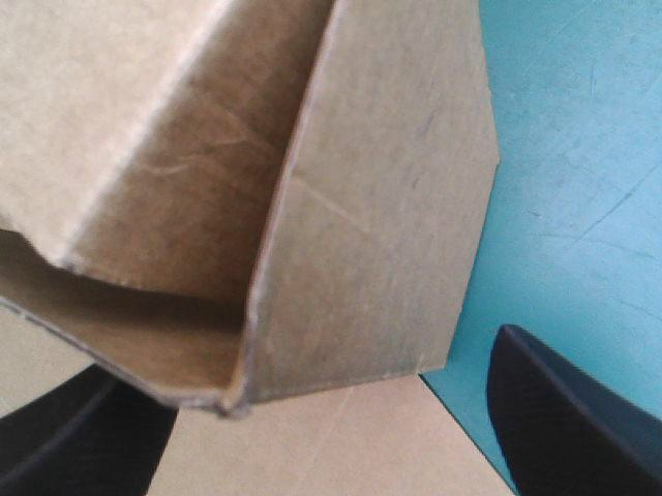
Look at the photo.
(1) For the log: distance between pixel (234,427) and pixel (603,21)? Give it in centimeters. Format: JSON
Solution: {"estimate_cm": 26.4}
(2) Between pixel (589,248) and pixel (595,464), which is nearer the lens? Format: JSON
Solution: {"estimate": "pixel (595,464)"}
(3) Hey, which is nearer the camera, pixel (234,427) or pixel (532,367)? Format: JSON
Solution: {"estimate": "pixel (532,367)"}
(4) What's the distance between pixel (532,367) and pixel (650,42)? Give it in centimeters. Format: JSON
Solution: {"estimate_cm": 18.9}
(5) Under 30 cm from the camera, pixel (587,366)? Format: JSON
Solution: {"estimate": true}
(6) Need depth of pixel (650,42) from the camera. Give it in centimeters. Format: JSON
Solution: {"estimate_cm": 22.1}
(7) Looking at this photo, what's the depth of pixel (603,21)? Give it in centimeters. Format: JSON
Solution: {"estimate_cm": 23.0}
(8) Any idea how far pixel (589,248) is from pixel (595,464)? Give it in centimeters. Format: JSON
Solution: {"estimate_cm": 16.1}
